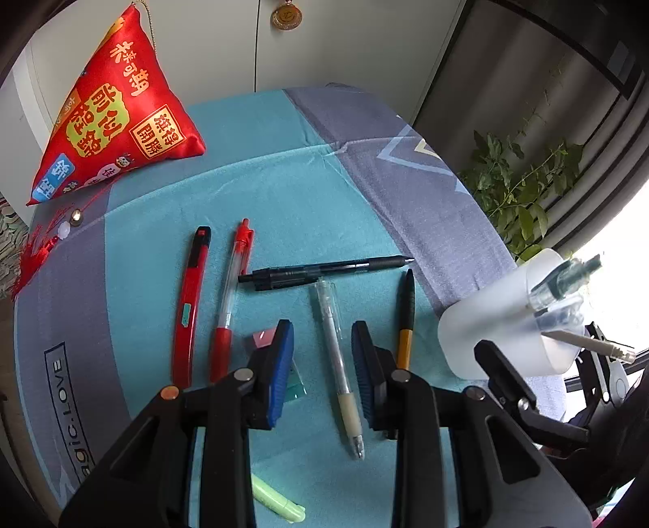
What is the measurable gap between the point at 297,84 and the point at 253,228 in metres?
0.505

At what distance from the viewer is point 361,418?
143 mm

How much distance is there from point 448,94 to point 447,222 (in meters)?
0.680

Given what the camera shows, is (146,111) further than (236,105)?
No

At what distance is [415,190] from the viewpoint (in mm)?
248

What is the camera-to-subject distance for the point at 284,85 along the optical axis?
0.479 metres

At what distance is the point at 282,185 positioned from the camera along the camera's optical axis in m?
0.218

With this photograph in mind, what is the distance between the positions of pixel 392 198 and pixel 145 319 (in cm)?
24.3

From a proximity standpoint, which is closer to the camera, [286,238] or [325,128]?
[286,238]

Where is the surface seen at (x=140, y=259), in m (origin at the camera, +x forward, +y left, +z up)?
(0.164, 0.153, 0.005)

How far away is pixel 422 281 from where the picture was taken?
0.198 metres

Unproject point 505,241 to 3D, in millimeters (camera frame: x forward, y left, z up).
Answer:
(522, -465, 63)

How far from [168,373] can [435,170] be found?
33.9 centimetres

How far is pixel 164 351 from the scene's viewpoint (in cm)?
14.0

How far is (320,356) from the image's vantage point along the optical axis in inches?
6.26

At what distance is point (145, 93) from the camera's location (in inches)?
5.44

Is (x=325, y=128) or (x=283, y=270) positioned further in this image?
(x=325, y=128)
